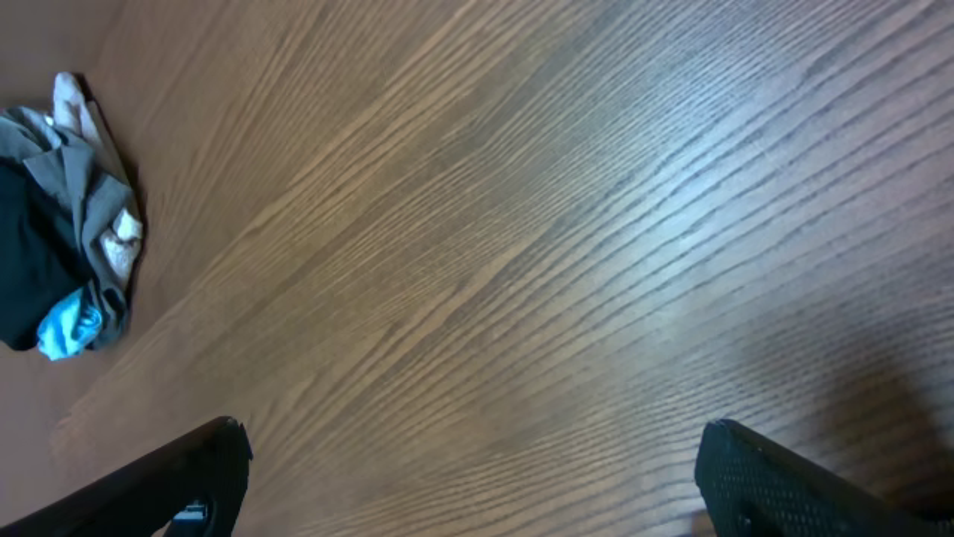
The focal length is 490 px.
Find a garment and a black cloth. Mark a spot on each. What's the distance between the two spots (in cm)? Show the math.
Garment: at (70, 325), depth ≈ 57.8 cm
Black cloth: at (45, 269), depth ≈ 53.7 cm
Gap in the image plane ≈ 6.9 cm
Depth gap = 57.8 − 53.7 = 4.1 cm
Total distance = √(gap in the image plane² + depth gap²) = √(6.9² + 4.1²) = 8.0 cm
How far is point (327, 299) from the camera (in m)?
0.426
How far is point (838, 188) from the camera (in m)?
0.227
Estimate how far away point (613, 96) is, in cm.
28.2
